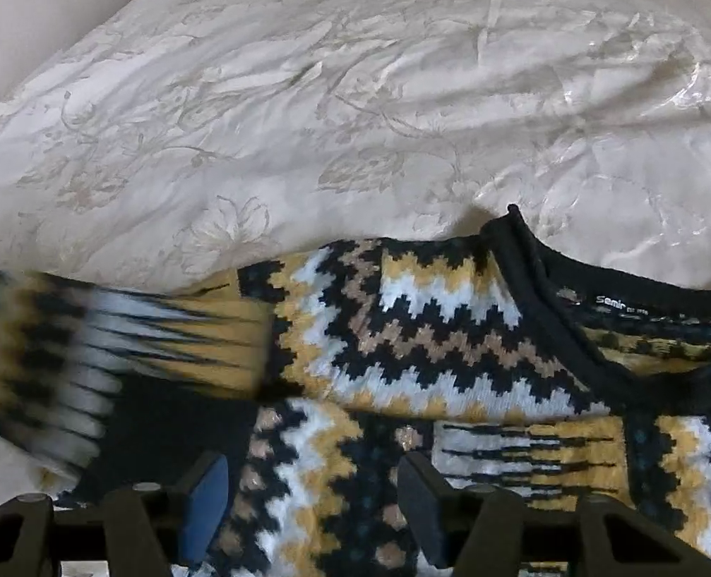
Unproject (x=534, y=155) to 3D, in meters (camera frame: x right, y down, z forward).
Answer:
(0.116, -0.088, 0.318)

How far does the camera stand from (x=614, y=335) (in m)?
0.232

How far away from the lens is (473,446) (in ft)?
0.683

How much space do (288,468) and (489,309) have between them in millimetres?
122

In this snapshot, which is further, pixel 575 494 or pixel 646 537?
pixel 575 494

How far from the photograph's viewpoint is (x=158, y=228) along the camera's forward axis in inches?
13.13

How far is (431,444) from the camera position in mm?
212

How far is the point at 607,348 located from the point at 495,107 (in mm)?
207

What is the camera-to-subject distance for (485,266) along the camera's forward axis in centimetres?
26.3

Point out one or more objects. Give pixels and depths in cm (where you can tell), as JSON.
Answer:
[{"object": "sweater", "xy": [449, 375], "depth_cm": 23.2}, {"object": "sleeve", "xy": [25, 361]}]

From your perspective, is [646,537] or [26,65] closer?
[646,537]

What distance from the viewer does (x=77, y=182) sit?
0.394m

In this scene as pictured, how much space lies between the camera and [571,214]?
0.285 metres

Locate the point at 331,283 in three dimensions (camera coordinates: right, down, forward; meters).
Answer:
(-0.012, -0.002, 0.269)

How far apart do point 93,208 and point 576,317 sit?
343 mm

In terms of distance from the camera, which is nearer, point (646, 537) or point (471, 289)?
point (646, 537)

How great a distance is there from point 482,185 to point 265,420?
0.187 meters

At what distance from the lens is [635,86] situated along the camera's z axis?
0.357 m
